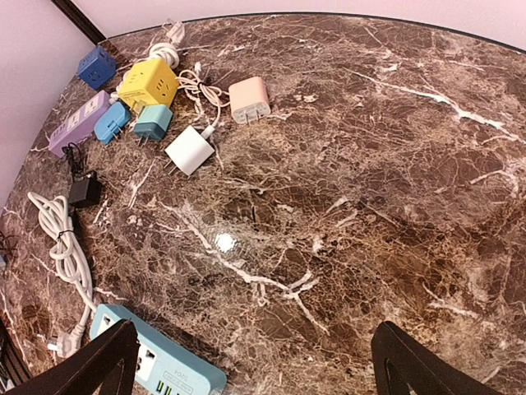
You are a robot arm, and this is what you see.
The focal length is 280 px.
Query: Treating the image as a 2D array with row 0 at the bottom, is the yellow cube adapter in a lower-numbered row than the white charger?
Result: No
Query: From the camera's view, is it false that the white charger is to the left of the gripper?
Result: No
Query: Does the yellow cube adapter come after or before the image centre in a right-to-left scan?
Result: After
Query: Seen from the camera, to align the gripper with the white charger, should I move the gripper left or right?
Result: Left
